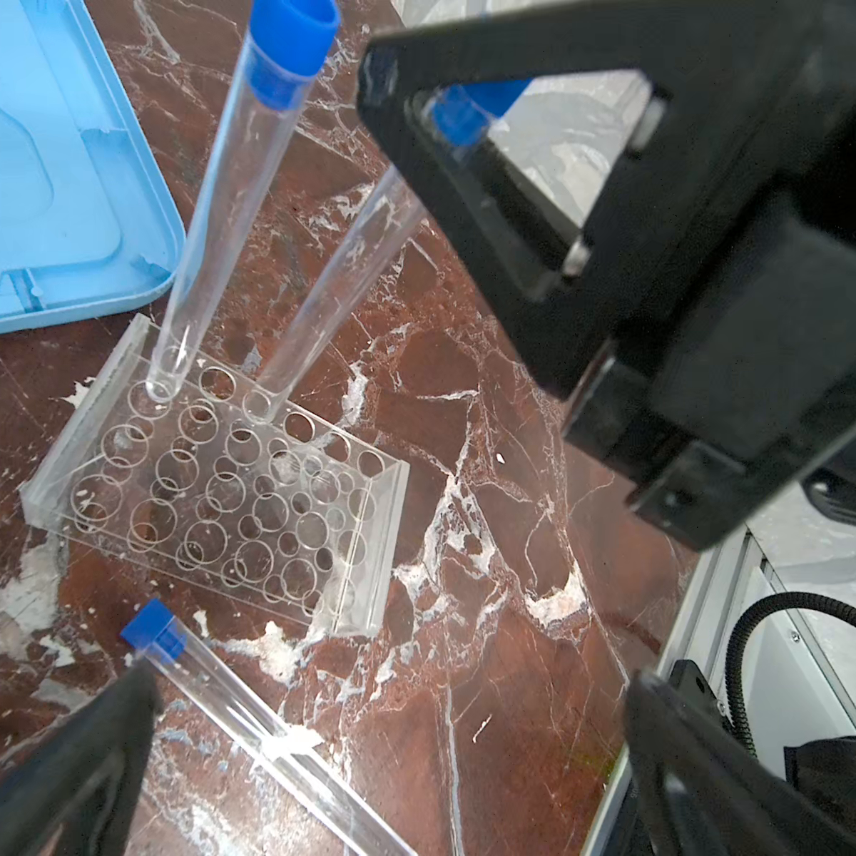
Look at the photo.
Scanning upward from the bottom edge of the image, which of the tube located at (292, 28) or the blue cap located at (154, 625) do you hit last?
Answer:
The tube.
Suppose the tube located at (292, 28) gets carried past the blue cap located at (154, 625) to its far side. Would it go right or left across the image?
Answer:
Left.
If you read the photo like a line of Hebrew text, does the tube located at (292, 28) come after or before the middle?
Answer:
After.
Imagine walking toward the camera from a point far beyond both objects along its line of sight. Which would you reach second, the tube located at (292, 28) or the blue cap located at (154, 625)?
Answer:
The tube.
Which direction, right or left, do you sweep the blue cap located at (154, 625) to get it farther from the gripper, as the camera sees it?
Answer:
Left.
